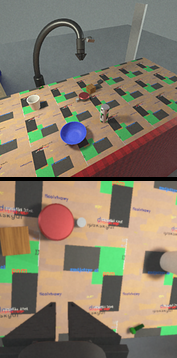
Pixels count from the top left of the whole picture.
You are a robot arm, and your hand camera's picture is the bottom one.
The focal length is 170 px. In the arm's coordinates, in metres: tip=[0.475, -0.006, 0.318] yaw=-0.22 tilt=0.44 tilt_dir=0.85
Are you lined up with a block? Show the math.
Block: pixel (15, 240)
Going straight down, the gripper lands at: (37, 266)
Gap right in the image ≈ -0.048 m
Gap up in the image ≈ 0.064 m
Image right, in the arm's axes = (cos(yaw), sin(yaw)) = (cos(-0.22), sin(-0.22)) = (0.976, -0.218)
Image up, in the arm's axes = (-sin(yaw), cos(yaw)) = (0.218, 0.976)
Move = gap right × image right + gap up × image up = -0.048 × (0.976, -0.218) + 0.064 × (0.218, 0.976) = (-0.033, 0.073) m
Goal = tip + move = (0.475, -0.006) + (-0.033, 0.073) = (0.442, 0.067) m
Distance to move = √((-0.033)² + 0.073²) = 0.080 m
Lined up (within 0.02 m)? 0.080 ≥ 0.02, so no
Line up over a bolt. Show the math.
Bolt: pixel (136, 328)
Going straight down, the gripper lands at: (37, 266)
Gap right in the image ≈ 0.289 m
Gap up in the image ≈ -0.199 m
Image right, in the arm's axes = (cos(yaw), sin(yaw)) = (cos(-0.22), sin(-0.22)) = (0.976, -0.218)
Image up, in the arm's axes = (-sin(yaw), cos(yaw)) = (0.218, 0.976)
Move = gap right × image right + gap up × image up = 0.289 × (0.976, -0.218) + (-0.199) × (0.218, 0.976) = (0.239, -0.257) m
Goal = tip + move = (0.475, -0.006) + (0.239, -0.257) = (0.714, -0.263) m
Distance to move = √(0.239² + (-0.257)²) = 0.351 m
Lined up to begin with (within 0.02 m)? 0.351 ≥ 0.02, so no
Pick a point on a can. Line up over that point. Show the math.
Can: pixel (56, 222)
Going straight down, the gripper lands at: (37, 266)
Gap right in the image ≈ 0.043 m
Gap up in the image ≈ 0.106 m
Image right, in the arm's axes = (cos(yaw), sin(yaw)) = (cos(-0.22), sin(-0.22)) = (0.976, -0.218)
Image up, in the arm's axes = (-sin(yaw), cos(yaw)) = (0.218, 0.976)
Move = gap right × image right + gap up × image up = 0.043 × (0.976, -0.218) + 0.106 × (0.218, 0.976) = (0.065, 0.094) m
Goal = tip + move = (0.475, -0.006) + (0.065, 0.094) = (0.540, 0.088) m
Distance to move = √(0.065² + 0.094²) = 0.114 m
Lined up to begin with (within 0.02 m)? 0.114 ≥ 0.02, so no
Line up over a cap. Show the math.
Cap: pixel (79, 222)
Going straight down, the gripper lands at: (37, 266)
Gap right in the image ≈ 0.103 m
Gap up in the image ≈ 0.107 m
Image right, in the arm's axes = (cos(yaw), sin(yaw)) = (cos(-0.22), sin(-0.22)) = (0.976, -0.218)
Image up, in the arm's axes = (-sin(yaw), cos(yaw)) = (0.218, 0.976)
Move = gap right × image right + gap up × image up = 0.103 × (0.976, -0.218) + 0.107 × (0.218, 0.976) = (0.124, 0.082) m
Goal = tip + move = (0.475, -0.006) + (0.124, 0.082) = (0.599, 0.076) m
Distance to move = √(0.124² + 0.082²) = 0.149 m
Lined up to begin with (within 0.02 m)? 0.149 ≥ 0.02, so no
